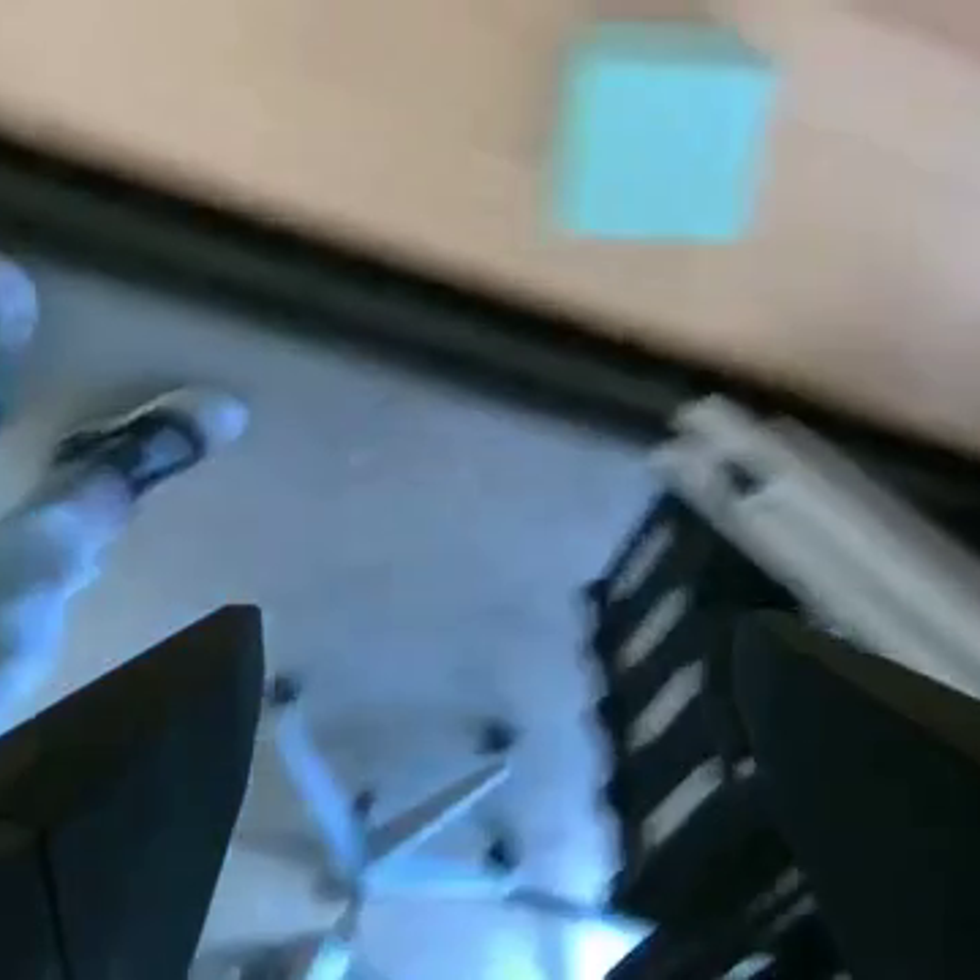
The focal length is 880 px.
How far are the tips of the gripper jaws from the lone mint-teal block at (x=662, y=134)? Use a full sentence.
The lone mint-teal block at (x=662, y=134) is located 93 mm from the end effector's fingertips.
